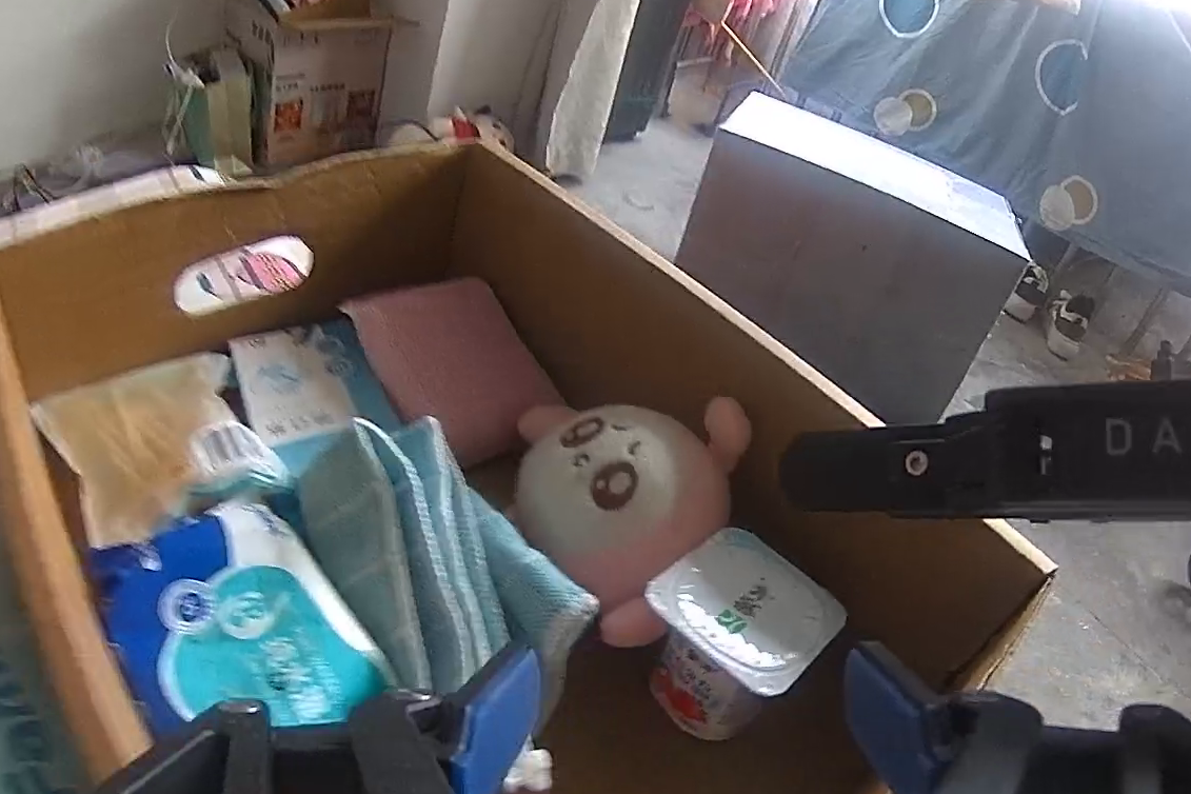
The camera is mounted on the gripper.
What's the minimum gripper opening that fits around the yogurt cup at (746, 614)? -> About 7.3 cm
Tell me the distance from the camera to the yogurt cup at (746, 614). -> About 28.3 cm
